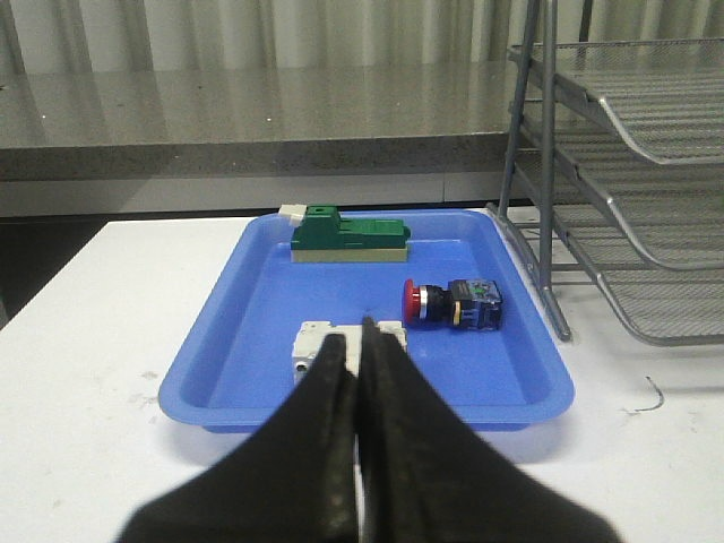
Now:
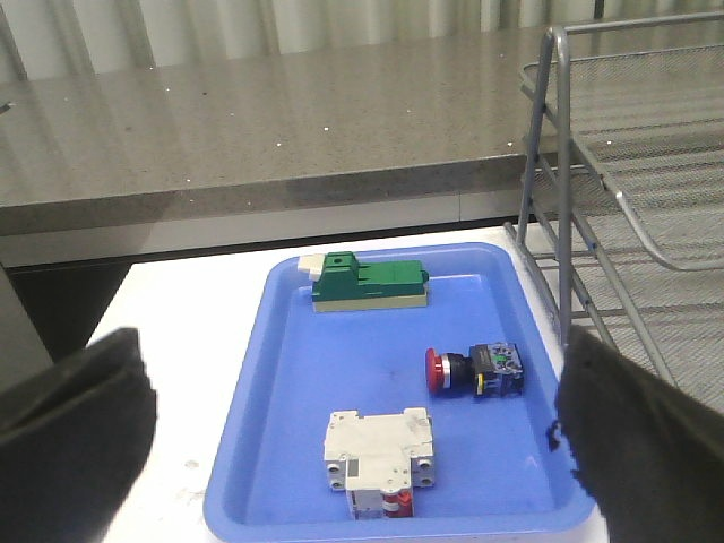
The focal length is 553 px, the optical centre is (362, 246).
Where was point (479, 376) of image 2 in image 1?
[456, 303]
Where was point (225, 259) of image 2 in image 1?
[205, 221]
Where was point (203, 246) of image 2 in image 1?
[183, 208]
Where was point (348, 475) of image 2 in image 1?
hidden
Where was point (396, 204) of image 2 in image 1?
[381, 177]
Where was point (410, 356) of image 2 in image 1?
[387, 298]
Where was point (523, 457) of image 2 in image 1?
[498, 376]
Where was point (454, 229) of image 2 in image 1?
[437, 207]
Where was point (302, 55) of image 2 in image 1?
[298, 69]
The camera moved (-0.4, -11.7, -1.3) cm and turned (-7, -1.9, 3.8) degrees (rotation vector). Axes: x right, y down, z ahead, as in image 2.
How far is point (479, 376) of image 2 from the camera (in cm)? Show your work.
Same point in image 1: (456, 303)
Lens distortion: small
With the camera's turn undone = (456, 303) rotated by (7, 1.9, -3.8) degrees = (476, 228)
Shift in y = 228 - 376 = -148 px
Pixels from centre = 228 - 246 = -18 px
Depth = (focal length * move down - pixels from centre * move ahead) / shift = (553 * (-11.7) - (-18) * (-1.3)) / (-148) = (-6470.1 - 23.4) / (-148) = -6493.5 / (-148) = 43.9 cm
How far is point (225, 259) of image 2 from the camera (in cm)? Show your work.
Same point in image 1: (205, 221)
Lens distortion: small
With the camera's turn undone = (205, 221) rotated by (7, 1.9, -3.8) degrees = (219, 163)
Shift in y = 163 - 259 = -96 px
Pixels from centre = 163 - 246 = -83 px
Depth = (focal length * move down - pixels from centre * move ahead) / shift = (553 * (-11.7) - (-83) * (-1.3)) / (-96) = (-6470.1 - 107.9) / (-96) = -6578 / (-96) = 68.5 cm
